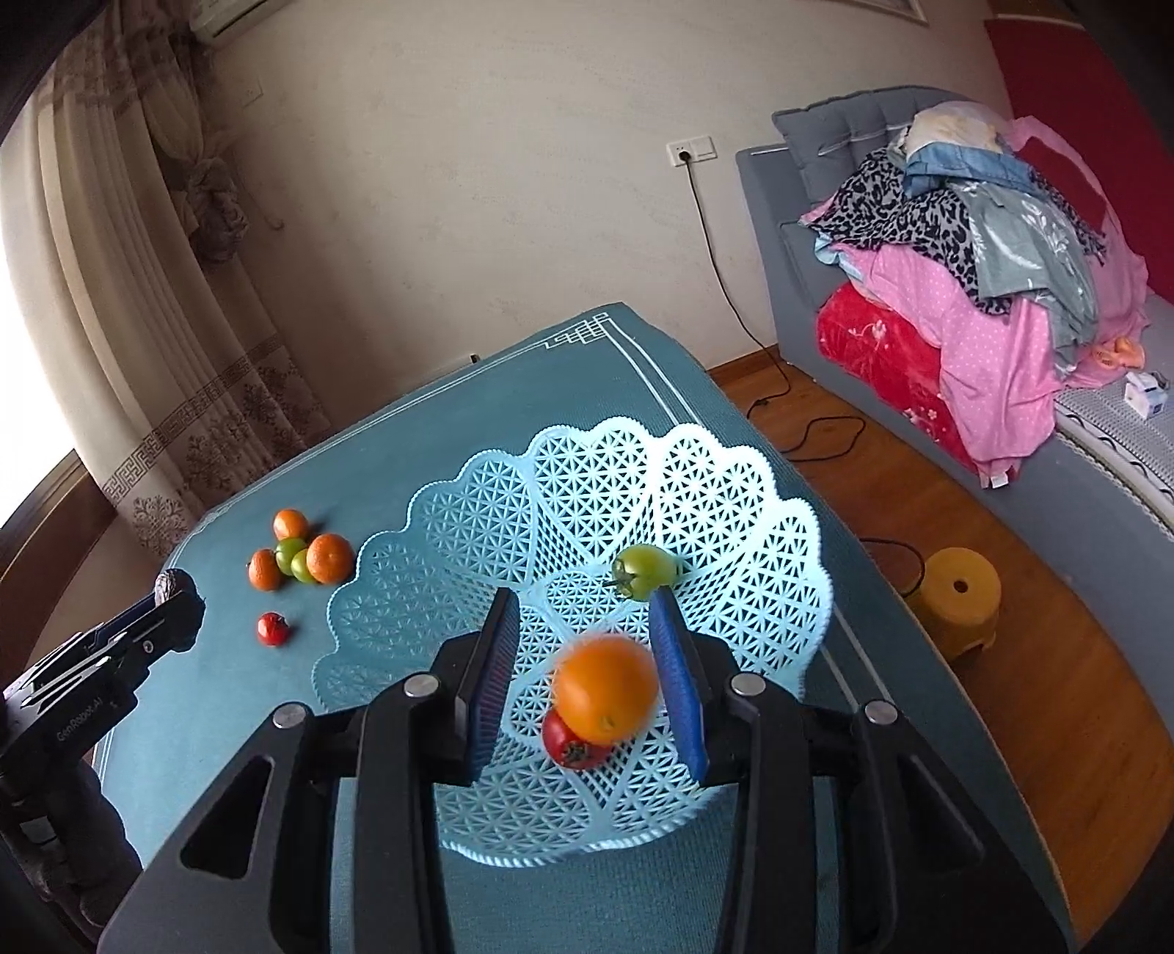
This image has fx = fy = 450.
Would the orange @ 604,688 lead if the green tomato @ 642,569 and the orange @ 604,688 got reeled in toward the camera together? yes
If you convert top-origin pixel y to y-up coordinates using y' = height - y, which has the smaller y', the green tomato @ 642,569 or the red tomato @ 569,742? the red tomato
